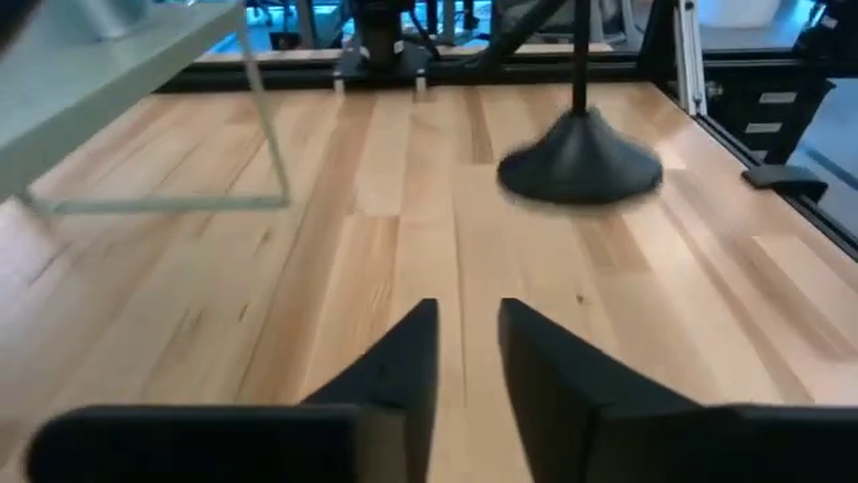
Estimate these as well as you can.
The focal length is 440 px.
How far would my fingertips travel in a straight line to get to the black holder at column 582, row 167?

About 30.2 cm

